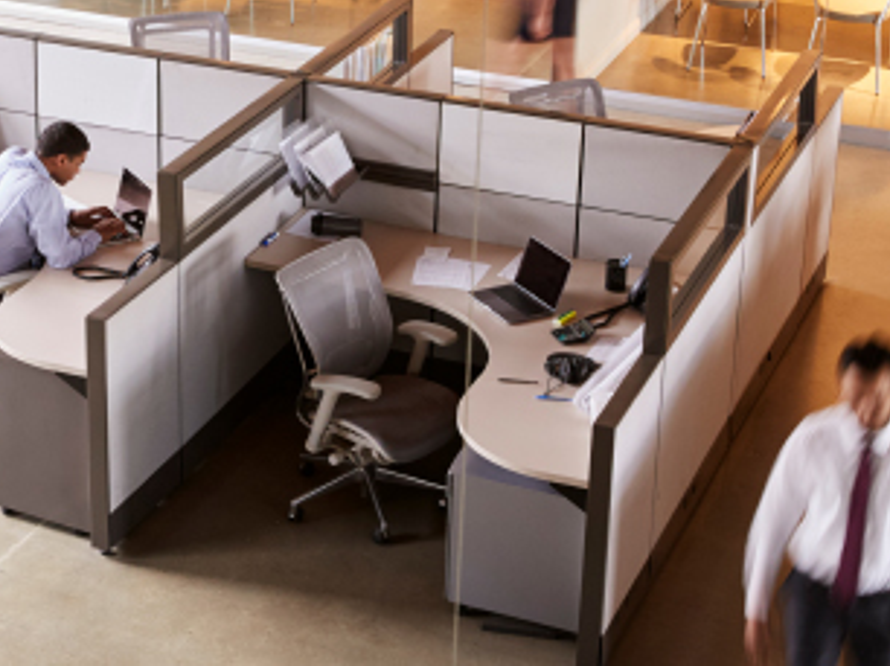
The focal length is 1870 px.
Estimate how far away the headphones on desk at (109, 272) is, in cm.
487.9
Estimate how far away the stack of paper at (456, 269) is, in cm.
503.5
